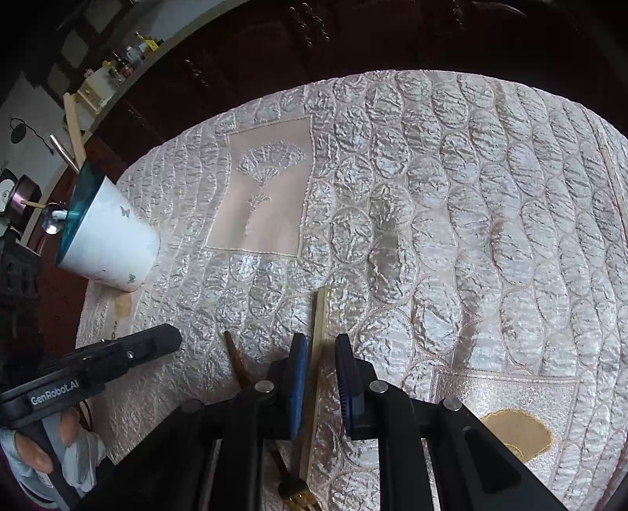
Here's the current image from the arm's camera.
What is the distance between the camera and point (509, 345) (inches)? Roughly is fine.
4 in

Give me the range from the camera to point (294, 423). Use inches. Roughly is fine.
3 in

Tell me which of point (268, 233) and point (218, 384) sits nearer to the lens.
point (218, 384)

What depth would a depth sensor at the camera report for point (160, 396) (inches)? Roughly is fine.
6 in

